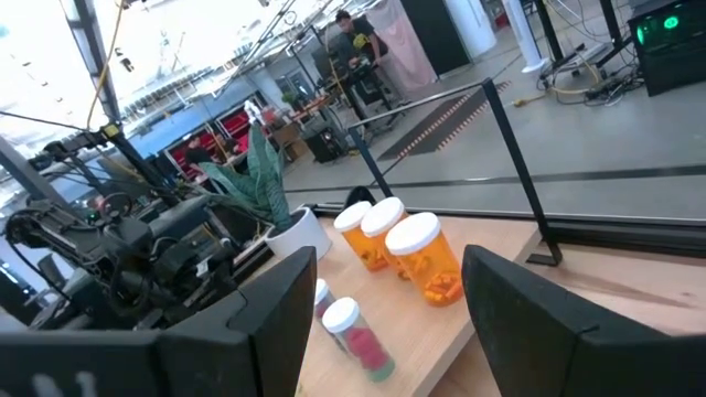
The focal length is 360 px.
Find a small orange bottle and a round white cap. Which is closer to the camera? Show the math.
Small orange bottle: pixel (415, 242), depth ≈ 26.9 cm
Round white cap: pixel (349, 220), depth ≈ 37.9 cm
Depths: 26.9 < 37.9
Closer to the camera: small orange bottle
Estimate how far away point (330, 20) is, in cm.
398.8
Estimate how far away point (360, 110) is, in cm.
390.9
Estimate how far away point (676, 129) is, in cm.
173.9
